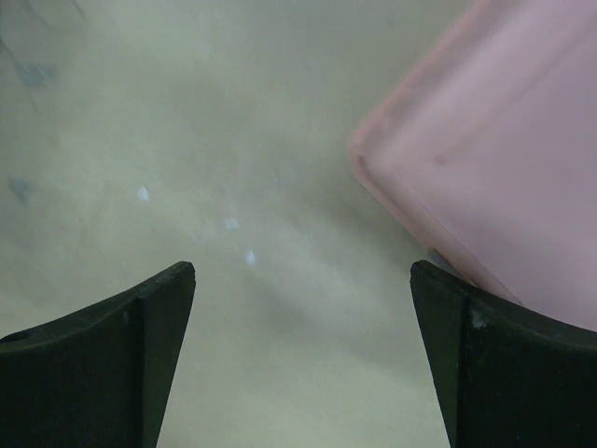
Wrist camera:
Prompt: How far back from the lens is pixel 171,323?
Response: The distance between the lens and pixel 171,323 is 12.5 centimeters.

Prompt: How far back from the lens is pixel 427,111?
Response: The distance between the lens and pixel 427,111 is 17.1 centimeters.

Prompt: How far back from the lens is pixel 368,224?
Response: The distance between the lens and pixel 368,224 is 19.1 centimeters.

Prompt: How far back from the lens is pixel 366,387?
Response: The distance between the lens and pixel 366,387 is 22.2 centimeters.

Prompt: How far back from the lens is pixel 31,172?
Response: The distance between the lens and pixel 31,172 is 22.0 centimeters.

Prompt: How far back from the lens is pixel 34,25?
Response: The distance between the lens and pixel 34,25 is 19.2 centimeters.

